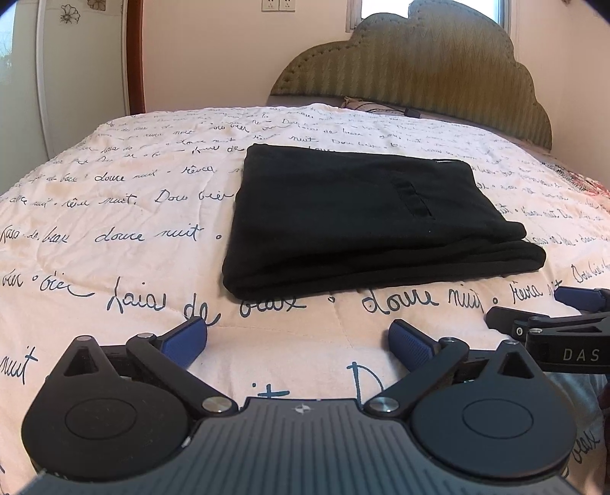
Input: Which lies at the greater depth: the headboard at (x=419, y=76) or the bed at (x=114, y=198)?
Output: headboard
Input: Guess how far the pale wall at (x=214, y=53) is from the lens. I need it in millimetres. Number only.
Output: 1161
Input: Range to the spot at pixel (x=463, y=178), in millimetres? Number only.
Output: 272
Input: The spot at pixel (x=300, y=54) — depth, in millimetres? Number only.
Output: 1180
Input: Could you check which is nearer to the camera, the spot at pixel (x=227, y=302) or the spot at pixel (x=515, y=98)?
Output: spot at pixel (x=227, y=302)
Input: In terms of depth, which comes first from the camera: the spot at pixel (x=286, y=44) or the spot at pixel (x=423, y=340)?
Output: spot at pixel (x=423, y=340)
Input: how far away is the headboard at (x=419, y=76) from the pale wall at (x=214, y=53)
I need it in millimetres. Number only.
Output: 1116
